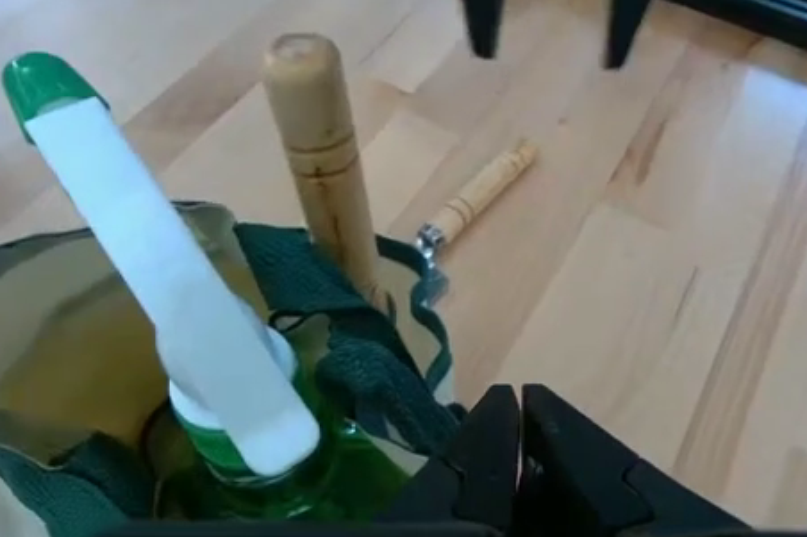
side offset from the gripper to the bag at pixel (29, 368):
Left by 12.0 cm
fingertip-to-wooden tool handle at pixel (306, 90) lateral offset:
Left by 4.1 cm
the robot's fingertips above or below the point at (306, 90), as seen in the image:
Below
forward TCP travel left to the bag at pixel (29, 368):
3.4 cm
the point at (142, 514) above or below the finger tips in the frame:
Below
